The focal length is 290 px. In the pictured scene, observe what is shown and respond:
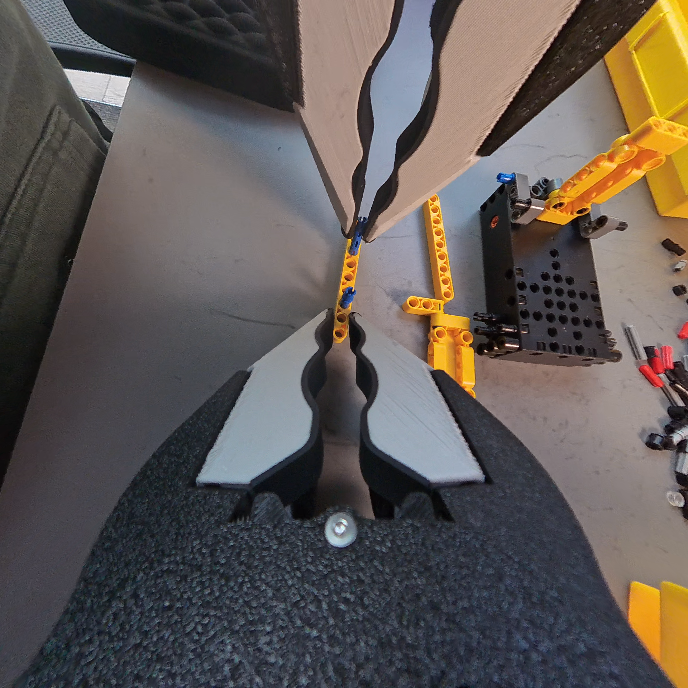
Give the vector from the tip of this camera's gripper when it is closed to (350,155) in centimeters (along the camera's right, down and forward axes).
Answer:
(0.2, -5.2, -5.1)

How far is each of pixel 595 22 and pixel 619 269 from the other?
0.204m

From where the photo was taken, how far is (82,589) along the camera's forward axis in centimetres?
4.8

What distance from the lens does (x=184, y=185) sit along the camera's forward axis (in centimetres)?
15.8

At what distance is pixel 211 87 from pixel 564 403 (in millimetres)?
287

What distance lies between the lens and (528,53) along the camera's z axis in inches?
2.74

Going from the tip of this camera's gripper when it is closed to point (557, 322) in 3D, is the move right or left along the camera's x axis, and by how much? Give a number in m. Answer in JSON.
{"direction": "right", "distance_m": 0.115}

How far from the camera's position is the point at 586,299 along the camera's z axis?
164 mm

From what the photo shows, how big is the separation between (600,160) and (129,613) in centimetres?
21.8

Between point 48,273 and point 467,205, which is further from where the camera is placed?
point 467,205

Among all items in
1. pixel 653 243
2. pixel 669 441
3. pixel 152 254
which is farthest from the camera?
pixel 653 243

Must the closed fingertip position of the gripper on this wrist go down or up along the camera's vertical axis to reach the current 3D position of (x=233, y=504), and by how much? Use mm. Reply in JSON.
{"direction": "down", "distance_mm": 47}

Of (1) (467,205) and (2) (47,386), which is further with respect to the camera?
(1) (467,205)

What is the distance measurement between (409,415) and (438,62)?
9.3cm

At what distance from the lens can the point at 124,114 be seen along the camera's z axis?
161 mm

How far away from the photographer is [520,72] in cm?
7.3

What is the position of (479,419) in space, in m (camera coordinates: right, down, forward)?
(0.037, 0.021, 0.079)

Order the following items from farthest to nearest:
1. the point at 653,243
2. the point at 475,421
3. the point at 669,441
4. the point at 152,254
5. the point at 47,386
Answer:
1. the point at 653,243
2. the point at 669,441
3. the point at 152,254
4. the point at 47,386
5. the point at 475,421

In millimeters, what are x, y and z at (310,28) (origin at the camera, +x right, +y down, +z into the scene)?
(-8, -79, 73)

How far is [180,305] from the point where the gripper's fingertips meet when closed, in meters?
0.082

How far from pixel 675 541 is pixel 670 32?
13.40 inches

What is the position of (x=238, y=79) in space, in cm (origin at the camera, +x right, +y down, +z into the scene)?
(-6.3, -15.7, 17.1)

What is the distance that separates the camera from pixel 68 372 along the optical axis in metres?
0.126

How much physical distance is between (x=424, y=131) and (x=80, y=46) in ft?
1.090

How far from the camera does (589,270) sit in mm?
169

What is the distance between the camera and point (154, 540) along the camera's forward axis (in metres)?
0.054

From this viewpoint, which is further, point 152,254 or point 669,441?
point 669,441
